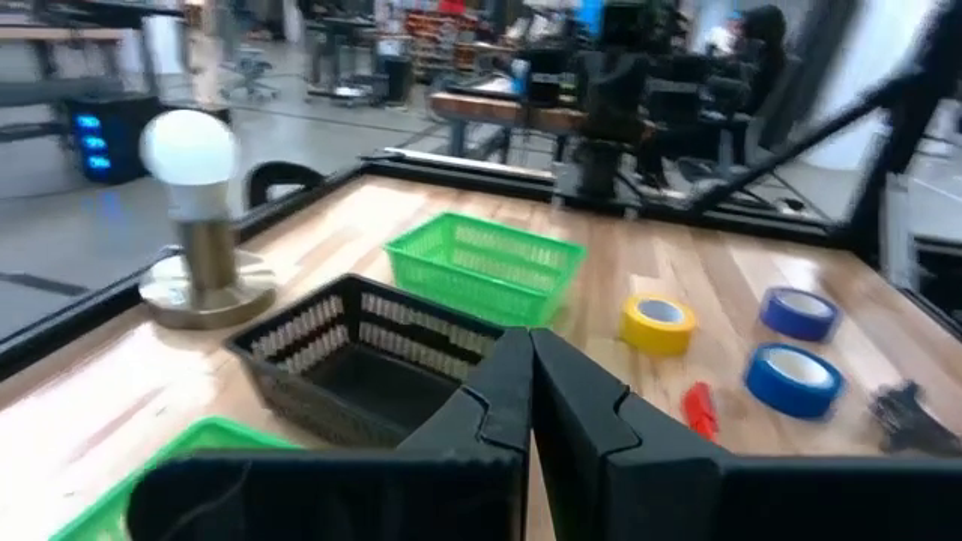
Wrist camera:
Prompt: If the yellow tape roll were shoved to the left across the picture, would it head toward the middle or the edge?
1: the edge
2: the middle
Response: 2

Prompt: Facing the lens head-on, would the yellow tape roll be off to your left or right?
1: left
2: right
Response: 1

